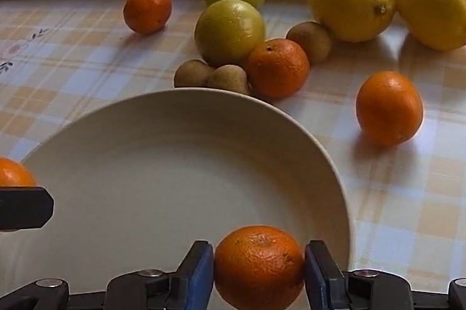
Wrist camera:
**Question:** A scan reads the image's pixels row by row starting from the bottom. Which does it reach first, the tangerine seen at (278, 64) or the small orange seen at (257, 263)?
Options: the tangerine | the small orange
**Answer:** the small orange

**Question:** Moving at the same steady speed straight from the camera, which could the gripper reach first, the tangerine seen at (278, 64) or the small orange seen at (257, 263)?
Options: the small orange | the tangerine
**Answer:** the small orange

